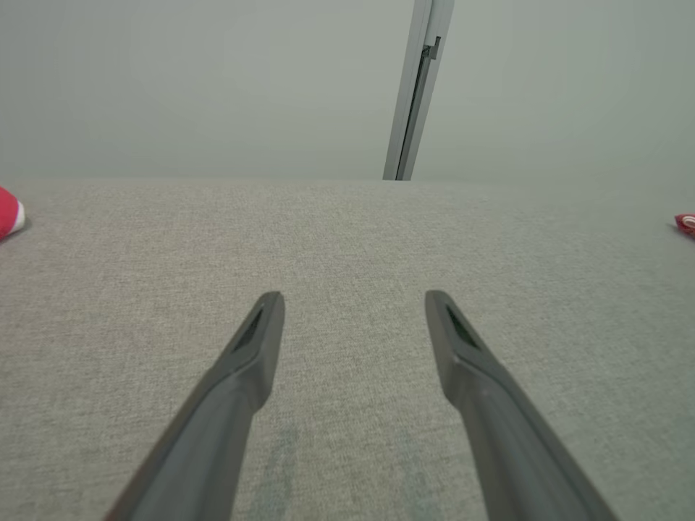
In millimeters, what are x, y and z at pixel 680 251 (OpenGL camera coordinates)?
(335, 10, -332)

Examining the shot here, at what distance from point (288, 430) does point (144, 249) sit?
16.0cm

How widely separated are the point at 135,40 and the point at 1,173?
0.307m

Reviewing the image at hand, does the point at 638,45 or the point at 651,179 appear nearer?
the point at 638,45

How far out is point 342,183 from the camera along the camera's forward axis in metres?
0.371

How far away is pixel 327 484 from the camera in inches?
4.97

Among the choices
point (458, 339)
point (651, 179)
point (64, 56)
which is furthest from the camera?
point (651, 179)

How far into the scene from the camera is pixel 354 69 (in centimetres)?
60.5

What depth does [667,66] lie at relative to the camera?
0.719 m

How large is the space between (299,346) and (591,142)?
35.72 inches

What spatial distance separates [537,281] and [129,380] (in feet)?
0.819

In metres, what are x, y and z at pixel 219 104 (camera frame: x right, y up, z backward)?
(-0.206, 0.253, -0.589)

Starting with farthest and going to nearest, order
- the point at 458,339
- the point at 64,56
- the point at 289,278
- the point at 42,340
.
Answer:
the point at 64,56 > the point at 289,278 > the point at 42,340 > the point at 458,339

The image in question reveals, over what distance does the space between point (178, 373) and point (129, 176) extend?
0.578 meters

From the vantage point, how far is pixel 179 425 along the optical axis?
0.209ft

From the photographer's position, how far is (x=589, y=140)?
0.788 meters

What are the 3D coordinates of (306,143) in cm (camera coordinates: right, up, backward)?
(-7.4, 21.3, -65.6)

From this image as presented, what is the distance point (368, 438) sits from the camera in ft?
0.464

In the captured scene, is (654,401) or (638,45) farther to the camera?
(638,45)

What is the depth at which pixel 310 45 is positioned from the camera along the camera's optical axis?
1.877ft

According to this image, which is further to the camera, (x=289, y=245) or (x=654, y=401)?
(x=289, y=245)

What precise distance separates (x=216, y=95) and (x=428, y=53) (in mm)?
370

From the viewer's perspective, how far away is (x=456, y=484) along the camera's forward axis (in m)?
0.131
